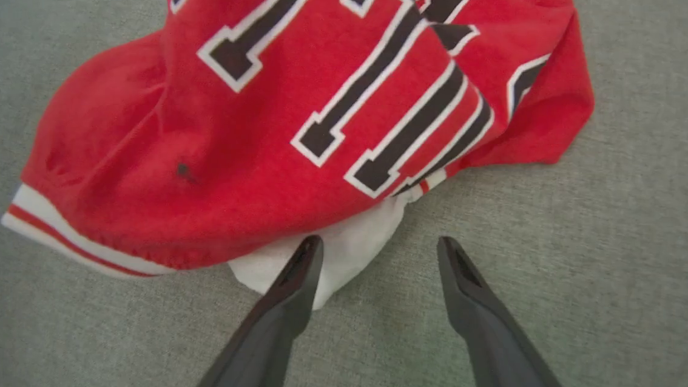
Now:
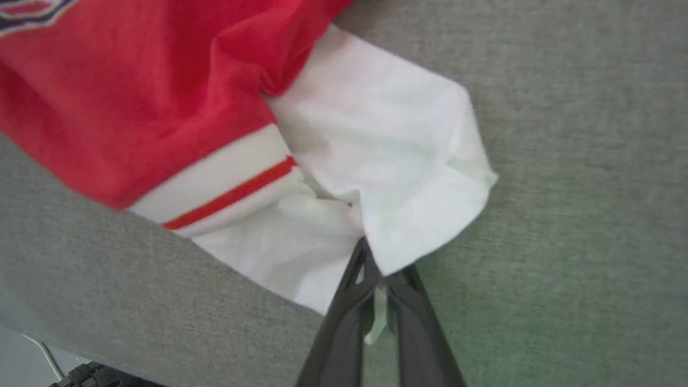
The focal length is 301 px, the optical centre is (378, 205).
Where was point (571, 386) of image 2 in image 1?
out of view
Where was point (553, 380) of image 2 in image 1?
out of view
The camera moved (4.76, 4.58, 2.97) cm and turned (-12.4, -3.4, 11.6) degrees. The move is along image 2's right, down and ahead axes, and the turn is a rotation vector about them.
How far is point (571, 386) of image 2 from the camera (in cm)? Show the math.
In image 1: out of view, so can't triangulate
Estimated depth ≈ 10.2 cm
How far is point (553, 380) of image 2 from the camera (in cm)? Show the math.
In image 1: out of view, so can't triangulate
Estimated depth ≈ 10.2 cm
